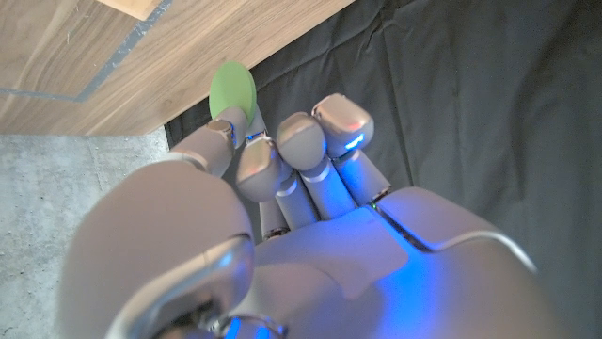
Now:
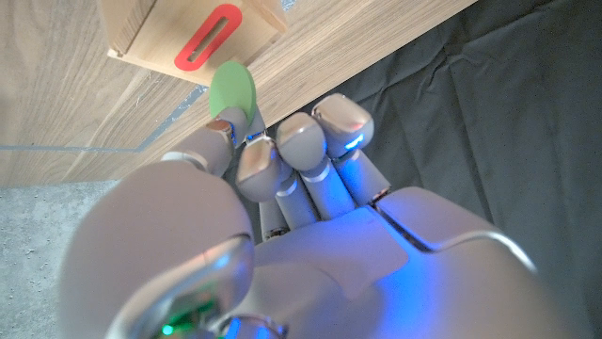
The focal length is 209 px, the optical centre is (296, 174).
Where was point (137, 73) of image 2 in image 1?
[62, 3]
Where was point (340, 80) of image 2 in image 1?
[289, 38]
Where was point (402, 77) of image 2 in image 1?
[344, 39]
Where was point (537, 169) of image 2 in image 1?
[443, 124]
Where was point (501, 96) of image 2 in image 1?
[421, 60]
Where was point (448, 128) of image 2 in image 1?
[380, 88]
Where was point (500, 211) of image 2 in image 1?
[416, 160]
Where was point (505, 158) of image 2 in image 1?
[421, 115]
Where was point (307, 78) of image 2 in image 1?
[253, 32]
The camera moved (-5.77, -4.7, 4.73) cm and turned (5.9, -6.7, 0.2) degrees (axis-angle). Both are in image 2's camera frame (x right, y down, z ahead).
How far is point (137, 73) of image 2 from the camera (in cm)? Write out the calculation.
Match in image 1: (62, 3)
Lens distortion: small, but non-square pixels can throw off triangulation
Depth by eye ≈ 26.5 cm
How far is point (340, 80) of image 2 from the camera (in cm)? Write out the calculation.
Match in image 1: (289, 38)
Lens distortion: small, but non-square pixels can throw off triangulation
Depth by eye ≈ 46.8 cm
